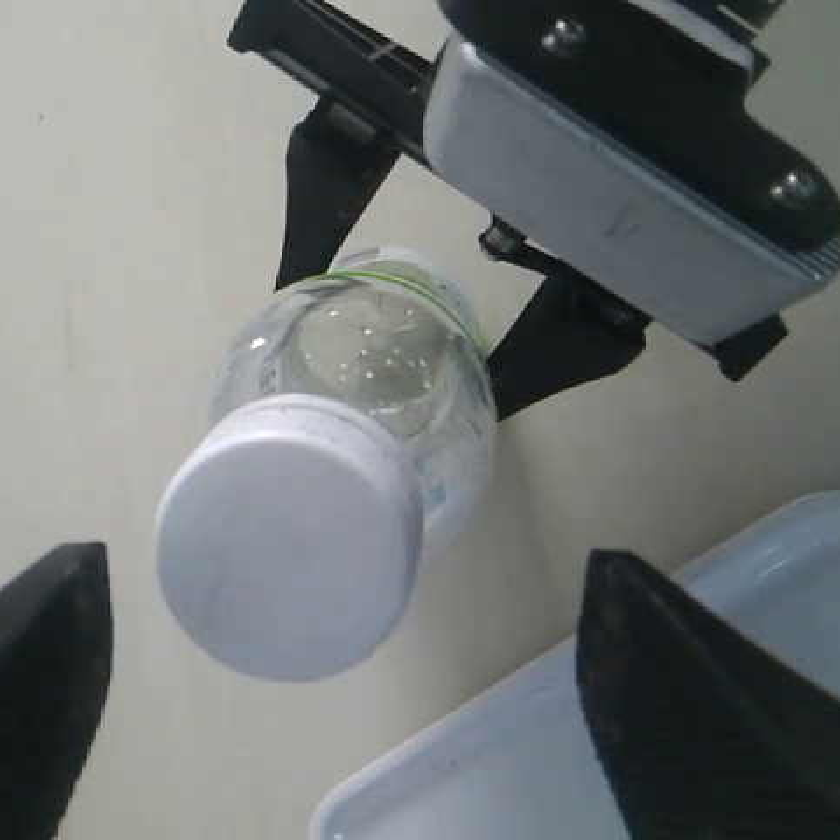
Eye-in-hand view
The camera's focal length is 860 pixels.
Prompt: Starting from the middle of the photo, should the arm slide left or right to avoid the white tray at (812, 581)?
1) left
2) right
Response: 1) left

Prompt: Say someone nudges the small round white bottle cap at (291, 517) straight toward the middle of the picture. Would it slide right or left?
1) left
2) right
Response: 2) right

